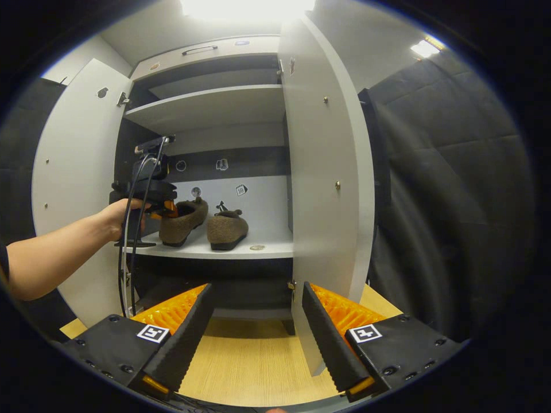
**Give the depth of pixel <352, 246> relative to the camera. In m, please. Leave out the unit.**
0.12

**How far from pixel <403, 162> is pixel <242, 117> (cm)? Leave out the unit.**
79

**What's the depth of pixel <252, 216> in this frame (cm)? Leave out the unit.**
63

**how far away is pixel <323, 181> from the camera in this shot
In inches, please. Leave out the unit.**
7

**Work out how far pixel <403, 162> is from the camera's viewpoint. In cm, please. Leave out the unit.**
75

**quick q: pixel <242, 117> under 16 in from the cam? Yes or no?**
No

